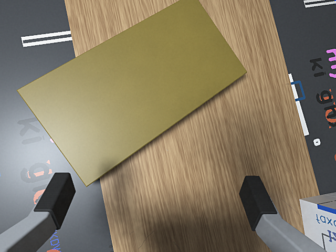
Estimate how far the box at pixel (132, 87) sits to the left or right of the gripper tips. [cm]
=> left by 2.7
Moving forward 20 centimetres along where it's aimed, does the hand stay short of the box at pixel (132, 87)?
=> no
